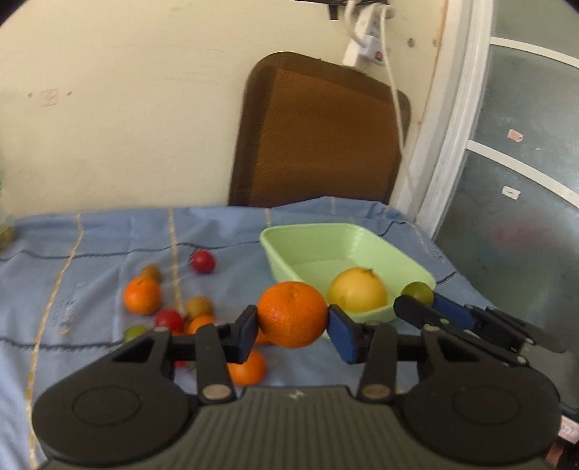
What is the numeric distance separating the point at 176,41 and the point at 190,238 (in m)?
0.301

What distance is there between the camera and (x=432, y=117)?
53.2 centimetres

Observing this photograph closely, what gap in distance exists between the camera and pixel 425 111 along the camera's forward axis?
543 mm

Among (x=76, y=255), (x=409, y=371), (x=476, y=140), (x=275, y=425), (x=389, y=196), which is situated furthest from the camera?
(x=389, y=196)

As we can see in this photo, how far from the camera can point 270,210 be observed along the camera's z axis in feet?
1.432

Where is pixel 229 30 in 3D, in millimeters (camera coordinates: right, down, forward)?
(-101, -329, 297)

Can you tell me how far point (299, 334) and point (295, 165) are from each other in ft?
1.246

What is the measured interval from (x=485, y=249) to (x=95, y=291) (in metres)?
0.677

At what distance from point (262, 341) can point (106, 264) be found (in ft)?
0.728

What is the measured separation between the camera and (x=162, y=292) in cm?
26.1

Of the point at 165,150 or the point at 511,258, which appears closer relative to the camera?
the point at 165,150

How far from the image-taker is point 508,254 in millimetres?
431

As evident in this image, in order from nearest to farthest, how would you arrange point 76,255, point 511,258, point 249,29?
point 76,255, point 249,29, point 511,258

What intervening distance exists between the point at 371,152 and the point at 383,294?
0.362m

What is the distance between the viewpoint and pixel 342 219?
492 millimetres

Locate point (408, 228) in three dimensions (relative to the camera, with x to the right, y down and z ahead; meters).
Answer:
(0.228, -0.042, 0.518)

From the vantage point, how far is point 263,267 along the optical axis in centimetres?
34.7

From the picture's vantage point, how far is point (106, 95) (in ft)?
0.883

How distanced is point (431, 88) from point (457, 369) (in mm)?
683

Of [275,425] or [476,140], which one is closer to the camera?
[275,425]

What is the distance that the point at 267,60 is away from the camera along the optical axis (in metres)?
0.330

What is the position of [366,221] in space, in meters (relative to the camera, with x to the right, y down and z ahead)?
(0.136, -0.053, 0.512)

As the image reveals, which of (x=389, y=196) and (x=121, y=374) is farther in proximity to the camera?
(x=389, y=196)
